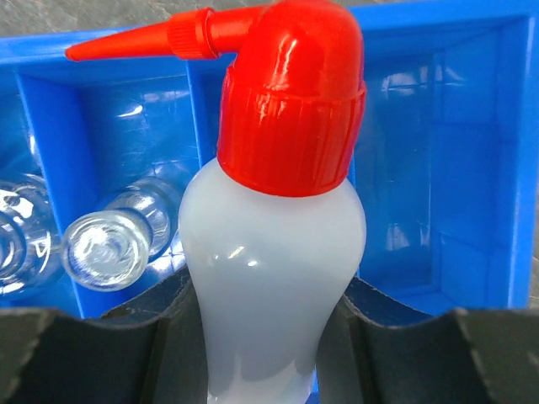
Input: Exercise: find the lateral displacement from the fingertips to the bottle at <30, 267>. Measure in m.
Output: left by 0.131
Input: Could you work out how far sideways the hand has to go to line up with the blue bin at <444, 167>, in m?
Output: right by 0.128
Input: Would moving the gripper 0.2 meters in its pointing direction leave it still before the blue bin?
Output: no
